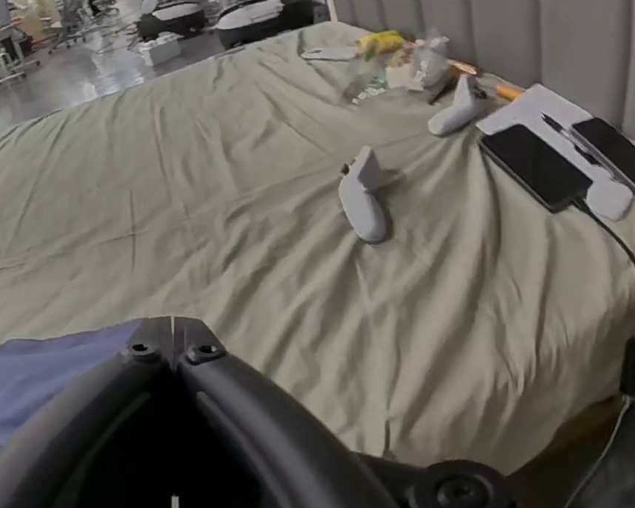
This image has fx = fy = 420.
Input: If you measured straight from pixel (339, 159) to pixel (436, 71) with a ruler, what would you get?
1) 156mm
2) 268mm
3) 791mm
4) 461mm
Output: 2) 268mm
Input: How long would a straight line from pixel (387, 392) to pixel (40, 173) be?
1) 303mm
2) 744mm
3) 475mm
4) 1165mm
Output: 2) 744mm
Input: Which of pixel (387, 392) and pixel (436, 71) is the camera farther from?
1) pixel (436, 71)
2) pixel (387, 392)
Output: 1) pixel (436, 71)
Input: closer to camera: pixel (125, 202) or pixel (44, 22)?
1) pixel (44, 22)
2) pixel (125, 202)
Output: 2) pixel (125, 202)
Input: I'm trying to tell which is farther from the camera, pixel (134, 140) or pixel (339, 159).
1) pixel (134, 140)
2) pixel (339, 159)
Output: 1) pixel (134, 140)
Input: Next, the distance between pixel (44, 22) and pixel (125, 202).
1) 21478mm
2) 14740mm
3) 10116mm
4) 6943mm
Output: 4) 6943mm
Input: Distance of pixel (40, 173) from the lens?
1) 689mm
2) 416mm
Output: 1) 689mm
